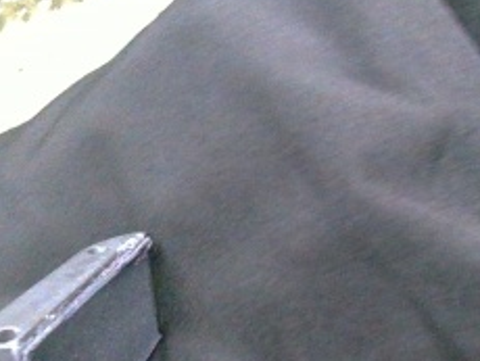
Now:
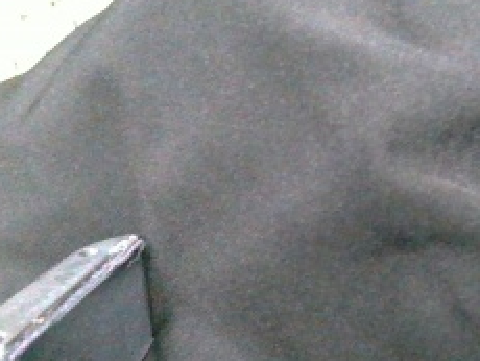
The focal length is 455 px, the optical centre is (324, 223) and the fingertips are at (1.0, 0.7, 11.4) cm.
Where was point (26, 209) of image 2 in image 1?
[27, 242]
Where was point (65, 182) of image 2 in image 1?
[66, 217]
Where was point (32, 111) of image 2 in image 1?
[32, 155]
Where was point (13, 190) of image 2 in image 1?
[15, 226]
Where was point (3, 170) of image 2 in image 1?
[5, 207]
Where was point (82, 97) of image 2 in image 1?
[81, 142]
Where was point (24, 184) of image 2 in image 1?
[25, 219]
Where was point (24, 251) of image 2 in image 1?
[22, 282]
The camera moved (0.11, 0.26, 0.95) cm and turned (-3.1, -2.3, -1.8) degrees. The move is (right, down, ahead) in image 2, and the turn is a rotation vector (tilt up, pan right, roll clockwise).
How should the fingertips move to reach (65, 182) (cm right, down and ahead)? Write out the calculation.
Match in image 1: (66, 217)
Lens distortion: small
With the camera's turn undone = (66, 217) rotated by (3.1, 2.3, 1.8) degrees = (90, 185)
Parallax in x = 90 − 65 = 25 px
Pixels from centre = 90 − 324 = -234 px
Depth = (focal length × move right − pixels from centre × move ahead) / parallax = (455 × 0.11 − (-234) × 0.95) / 25 = (50.05 − (-222.3)) / 25 = 272.35 / 25 = 10.9 cm
Right of the camera = (x − centre x) × depth / focal length = (65 − 324) × 10.9 / 455 = -6.2 cm
Down from the camera = (y − centre y) × depth / focal length = (182 − 223) × 10.9 / 455 = -1.0 cm
From the fingertips = (right, down, depth) − fingertips = (-6.2, -1.0, 10.9) − (1.0, 0.7, 11.4) = (-7.2, -1.7, -0.5) cm
Is that point where the fingertips would close? no
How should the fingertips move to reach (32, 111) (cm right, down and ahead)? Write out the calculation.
Match in image 1: (32, 155)
Lens distortion: small
With the camera's turn undone = (32, 155) rotated by (3.1, 2.3, 1.8) degrees = (57, 123)
Parallax in x = 57 − 32 = 25 px
Pixels from centre = 57 − 324 = -267 px
Depth = (focal length × move right − pixels from centre × move ahead) / parallax = (455 × 0.11 − (-267) × 0.95) / 25 = (50.05 − (-253.65)) / 25 = 303.7 / 25 = 12.1 cm
Right of the camera = (x − centre x) × depth / focal length = (32 − 324) × 12.1 / 455 = -7.8 cm
Down from the camera = (y − centre y) × depth / focal length = (111 − 223) × 12.1 / 455 = -3.0 cm
From the fingertips = (right, down, depth) − fingertips = (-7.8, -3.0, 12.1) − (1.0, 0.7, 11.4) = (-8.8, -3.7, 0.7) cm
Is that point where the fingertips would close? no
